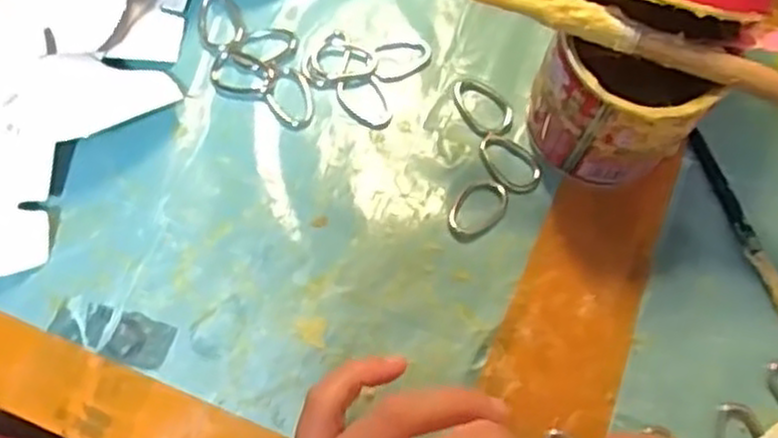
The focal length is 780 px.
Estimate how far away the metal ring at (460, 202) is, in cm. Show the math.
Endpoints: (452, 235), (502, 186)
Actual size ≈ 2.9 cm
Size in pixels = √((502 − 452)² + (235 − 186)²) = 70 px
Depth = focal length × actual size / size in pixels = 780 × 2.9 / 70 = 32.3 cm
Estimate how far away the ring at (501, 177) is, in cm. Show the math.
Endpoints: (480, 144), (538, 184)
Actual size ≈ 3.0 cm
Size in pixels = √((538 − 480)² + (184 − 144)²) = 70 px
Depth = focal length × actual size / size in pixels = 780 × 3.0 / 70 = 33.4 cm
